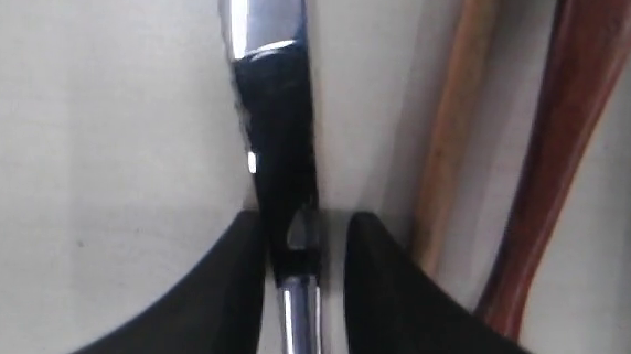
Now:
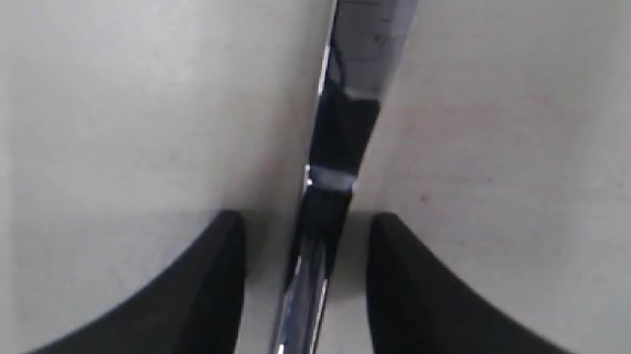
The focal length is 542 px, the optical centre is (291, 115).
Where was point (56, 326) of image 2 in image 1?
out of view
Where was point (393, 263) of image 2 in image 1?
on the gripper
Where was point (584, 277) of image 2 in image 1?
hidden
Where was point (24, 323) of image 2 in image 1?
out of view
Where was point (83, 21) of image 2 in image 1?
out of view
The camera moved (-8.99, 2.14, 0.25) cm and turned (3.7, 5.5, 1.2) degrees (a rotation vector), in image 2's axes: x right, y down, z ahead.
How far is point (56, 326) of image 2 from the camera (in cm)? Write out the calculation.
Match in image 1: out of view, so can't triangulate
Estimated depth ~ 12.7 cm
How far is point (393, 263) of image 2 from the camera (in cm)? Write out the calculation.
Match in image 1: it moves with the camera, so can't triangulate
Estimated depth ~ 9.4 cm
